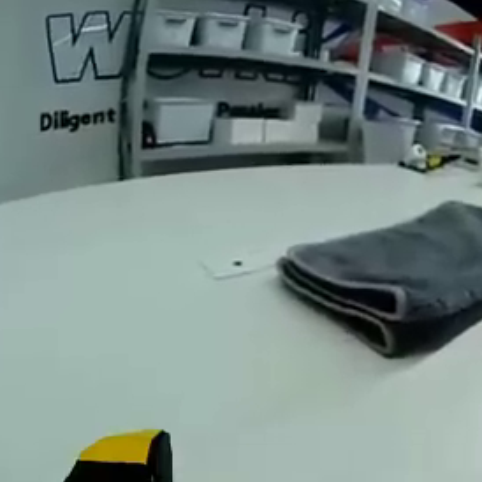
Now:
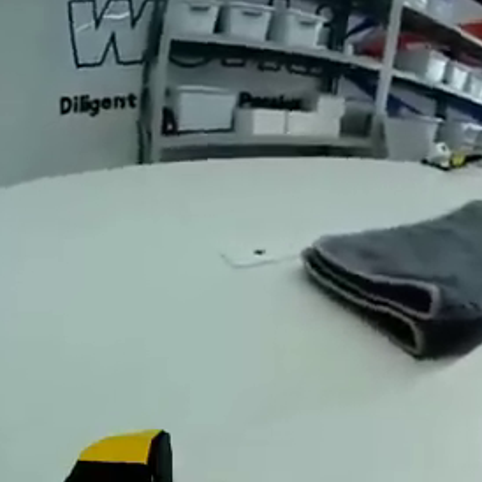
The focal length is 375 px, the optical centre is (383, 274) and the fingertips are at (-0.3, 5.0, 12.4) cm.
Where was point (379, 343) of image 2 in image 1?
[352, 345]
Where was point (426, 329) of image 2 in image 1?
[395, 330]
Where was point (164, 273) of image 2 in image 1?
[147, 286]
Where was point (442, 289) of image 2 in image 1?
[407, 291]
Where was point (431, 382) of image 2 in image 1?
[406, 381]
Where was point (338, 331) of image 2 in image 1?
[314, 336]
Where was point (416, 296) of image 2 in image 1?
[382, 299]
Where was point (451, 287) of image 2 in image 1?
[417, 289]
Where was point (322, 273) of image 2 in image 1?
[297, 281]
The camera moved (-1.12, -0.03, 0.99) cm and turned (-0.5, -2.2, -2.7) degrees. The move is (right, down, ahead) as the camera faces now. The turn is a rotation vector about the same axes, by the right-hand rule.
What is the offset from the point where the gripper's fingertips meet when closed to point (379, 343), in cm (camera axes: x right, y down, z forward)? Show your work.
Match in image 1: (352, 345)
Lens distortion: small
With the camera's turn undone = (352, 345) rotated by (0.5, 2.2, 2.7) degrees = (363, 340)
Parallax in x = 363 - 379 = -16 px
Pixels from centre = 363 - 383 = -20 px
Depth = (focal length * move right - pixels from centre * move ahead) / parallax = (375 * (-1.12) - (-20) * 0.99) / (-16) = (-420 - (-19.8)) / (-16) = -400.2 / (-16) = 25.0 cm
Right of the camera = (x - centre x) * depth / focal length = (379 - 383) * 25.0 / 375 = -0.3 cm
Down from the camera = (y - centre y) * depth / focal length = (343 - 274) * 25.0 / 375 = 4.6 cm
From the fingertips = (right, down, depth) - fingertips = (-0.3, 4.6, 25.0) - (-0.3, 5.0, 12.4) = (0.0, -0.4, 12.6) cm
Between the fingers? no
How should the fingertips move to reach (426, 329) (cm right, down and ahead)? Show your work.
Match in image 1: (395, 330)
Lens distortion: small
With the camera's turn undone = (395, 330) rotated by (0.5, 2.2, 2.7) degrees = (407, 328)
Parallax in x = 407 - 426 = -19 px
Pixels from centre = 407 - 383 = 24 px
Depth = (focal length * move right - pixels from centre * move ahead) / parallax = (375 * (-1.12) - 24 * 0.99) / (-19) = (-420 - 23.76) / (-19) = -443.76 / (-19) = 23.4 cm
Right of the camera = (x - centre x) * depth / focal length = (426 - 383) * 23.4 / 375 = 2.7 cm
Down from the camera = (y - centre y) * depth / focal length = (329 - 274) * 23.4 / 375 = 3.4 cm
From the fingertips = (right, down, depth) - fingertips = (2.7, 3.4, 23.4) - (-0.3, 5.0, 12.4) = (3.0, -1.6, 11.0) cm
Between the fingers? no
